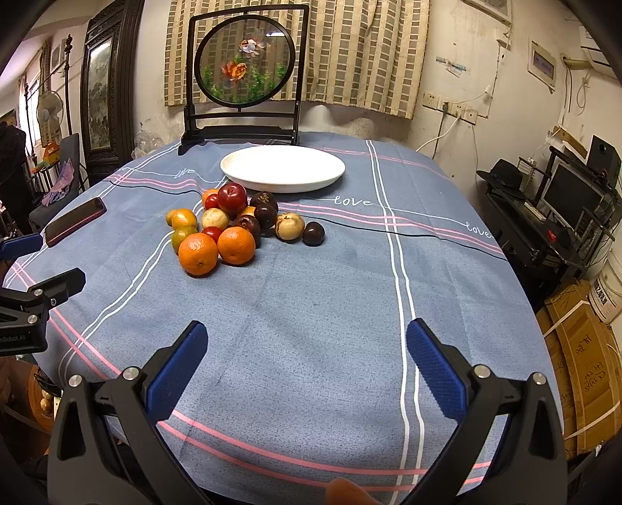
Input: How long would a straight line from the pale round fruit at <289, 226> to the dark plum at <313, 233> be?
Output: Around 3.2 cm, point to point.
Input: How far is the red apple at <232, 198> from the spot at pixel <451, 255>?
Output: Somewhere around 31.7 cm.
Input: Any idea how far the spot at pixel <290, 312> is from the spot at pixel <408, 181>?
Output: The distance is about 42.8 cm.
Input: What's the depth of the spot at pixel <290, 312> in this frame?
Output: Depth: 22.4 cm.
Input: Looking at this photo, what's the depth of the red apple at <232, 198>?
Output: 29.1 cm, roughly.
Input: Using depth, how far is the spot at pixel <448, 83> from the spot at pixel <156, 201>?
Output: Looks like 139.0 cm.
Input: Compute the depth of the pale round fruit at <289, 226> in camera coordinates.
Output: I'd estimate 30.0 cm.
